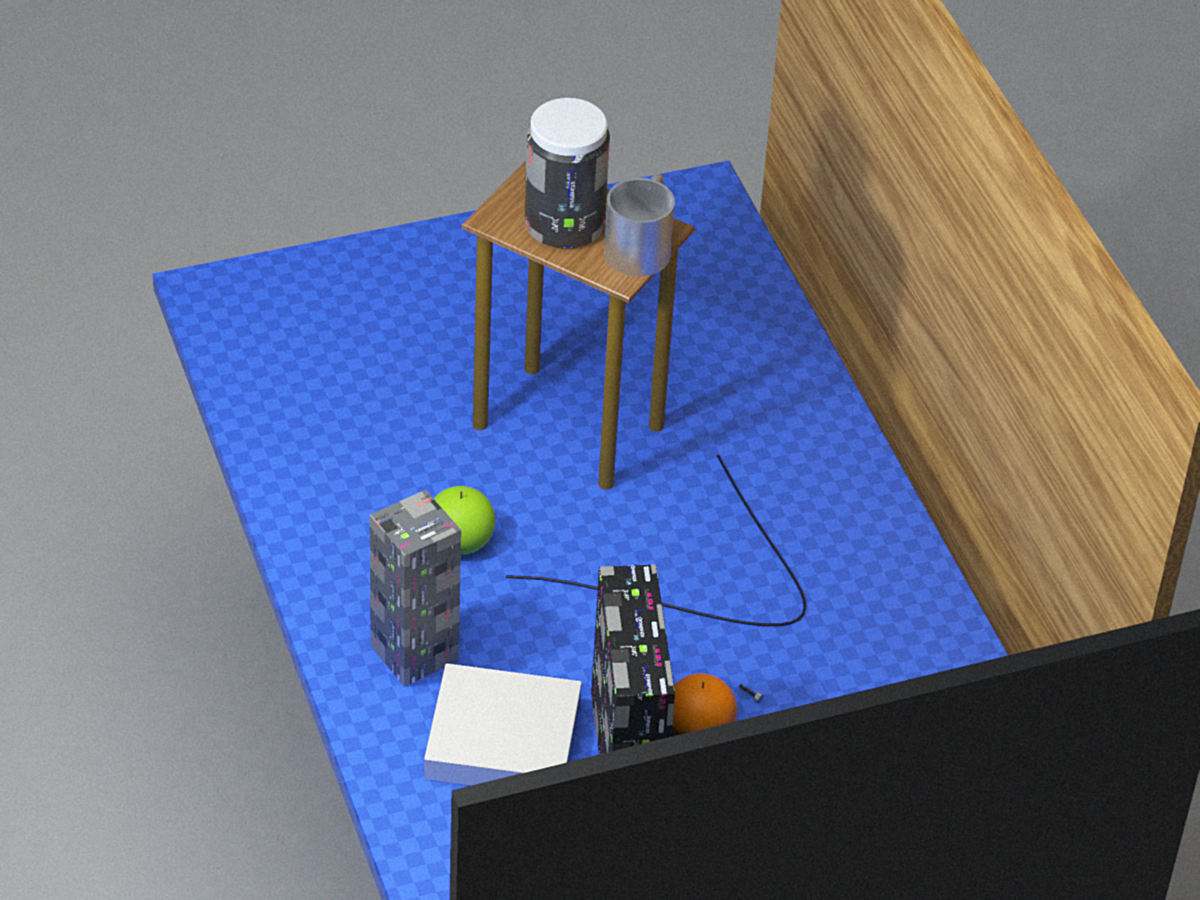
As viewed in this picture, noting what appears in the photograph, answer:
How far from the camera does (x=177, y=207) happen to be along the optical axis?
211.10 inches

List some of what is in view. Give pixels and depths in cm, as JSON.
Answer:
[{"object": "box", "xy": [499, 724], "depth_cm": 360.3}]

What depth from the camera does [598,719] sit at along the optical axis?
3610 mm

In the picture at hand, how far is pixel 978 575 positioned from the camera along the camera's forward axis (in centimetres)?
394.0

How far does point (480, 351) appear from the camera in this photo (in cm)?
386.7

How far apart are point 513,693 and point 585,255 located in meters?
0.483

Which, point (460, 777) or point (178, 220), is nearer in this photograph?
point (460, 777)

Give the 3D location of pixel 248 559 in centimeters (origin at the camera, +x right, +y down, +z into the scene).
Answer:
(-49.8, 15.5, 484.3)

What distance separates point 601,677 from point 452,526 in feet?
0.725

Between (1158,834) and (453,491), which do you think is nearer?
(1158,834)

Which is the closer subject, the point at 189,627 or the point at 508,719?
the point at 508,719

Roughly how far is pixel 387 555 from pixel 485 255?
0.389 meters

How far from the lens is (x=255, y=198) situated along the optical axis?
17.667 feet

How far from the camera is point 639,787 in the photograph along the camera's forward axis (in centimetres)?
306.2

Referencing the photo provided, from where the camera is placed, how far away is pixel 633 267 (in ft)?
12.086

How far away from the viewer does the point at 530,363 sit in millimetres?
4013

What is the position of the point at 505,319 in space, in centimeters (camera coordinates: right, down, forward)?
(-11.3, -15.6, 409.0)

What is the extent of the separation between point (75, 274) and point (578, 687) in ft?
6.089
